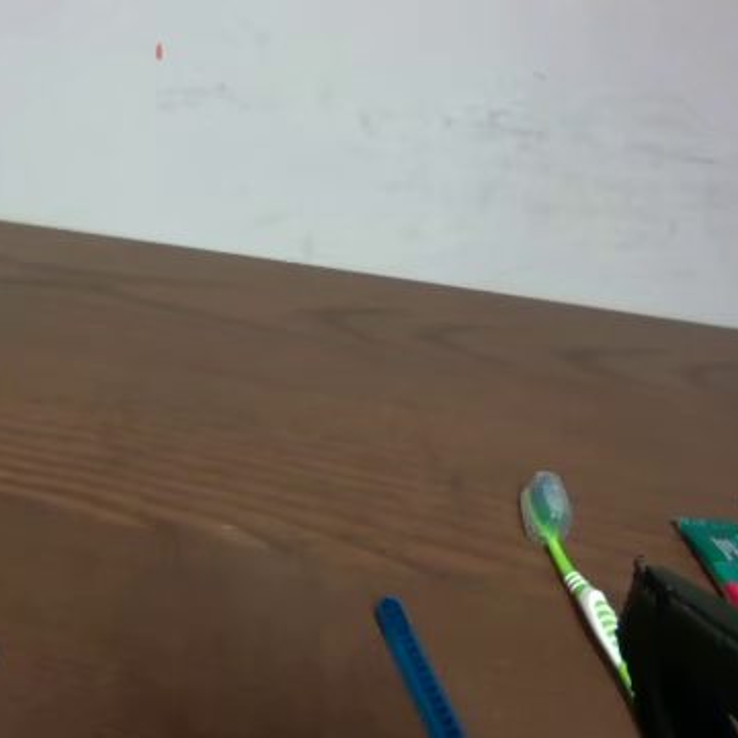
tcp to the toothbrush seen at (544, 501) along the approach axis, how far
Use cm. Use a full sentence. Projected onto the approach axis, the distance from the fingertips to the toothbrush seen at (544, 501) comes to 20.8 centimetres.
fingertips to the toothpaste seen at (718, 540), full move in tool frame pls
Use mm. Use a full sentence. In the end effector's own frame, reaching the toothpaste seen at (718, 540) takes a move of 221 millimetres right, 157 millimetres down and 198 millimetres forward.
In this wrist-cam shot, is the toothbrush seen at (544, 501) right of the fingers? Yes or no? yes
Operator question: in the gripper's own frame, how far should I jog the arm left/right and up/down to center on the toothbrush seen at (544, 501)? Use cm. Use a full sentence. To center the toothbrush seen at (544, 501) on the tool axis, the gripper moves 13.0 centimetres right and 13.9 centimetres down.
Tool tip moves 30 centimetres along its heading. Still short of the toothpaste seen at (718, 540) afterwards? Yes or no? no
